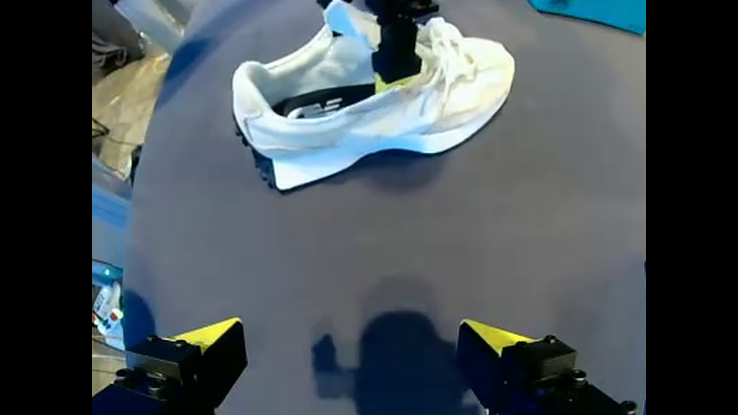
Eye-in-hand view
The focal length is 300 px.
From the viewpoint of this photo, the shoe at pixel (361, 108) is 0.220 m away.
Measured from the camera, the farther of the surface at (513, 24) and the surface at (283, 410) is the surface at (513, 24).
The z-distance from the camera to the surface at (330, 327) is 0.251 m.
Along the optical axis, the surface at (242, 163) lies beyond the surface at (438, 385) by 0.089 m.
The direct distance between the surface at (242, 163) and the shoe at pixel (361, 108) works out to 0.168 m.
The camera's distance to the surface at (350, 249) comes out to 0.271 m.
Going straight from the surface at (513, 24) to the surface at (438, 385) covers 0.473 m.
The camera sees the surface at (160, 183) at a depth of 0.322 m.
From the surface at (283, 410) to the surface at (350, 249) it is 0.172 m.
